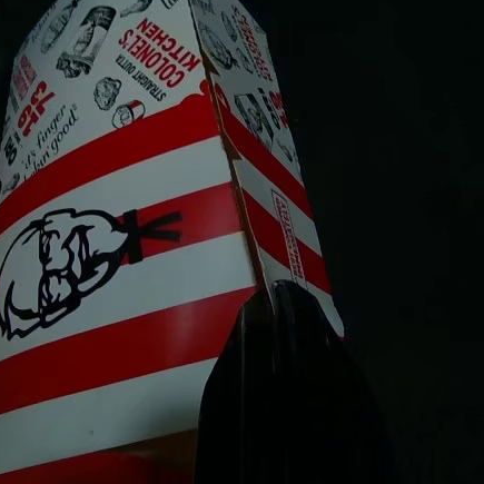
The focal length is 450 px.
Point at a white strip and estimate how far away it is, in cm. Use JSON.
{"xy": [148, 406], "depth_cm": 11.3}
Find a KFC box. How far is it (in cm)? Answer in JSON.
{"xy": [150, 205], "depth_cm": 13.4}
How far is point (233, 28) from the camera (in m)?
0.19
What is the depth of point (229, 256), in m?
0.12
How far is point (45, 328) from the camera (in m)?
0.14
